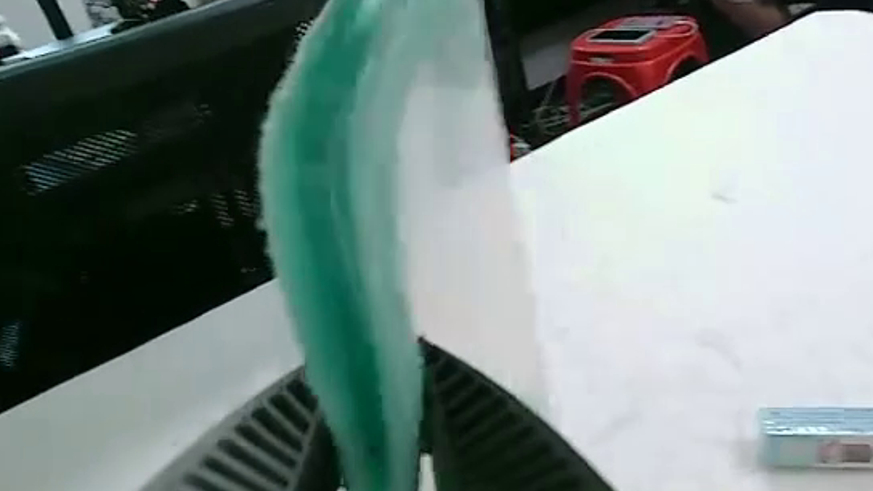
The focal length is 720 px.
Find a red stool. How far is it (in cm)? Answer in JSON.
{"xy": [626, 58], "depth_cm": 171.7}
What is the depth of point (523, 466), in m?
0.101
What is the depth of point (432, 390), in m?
0.122
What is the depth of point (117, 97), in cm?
42.7
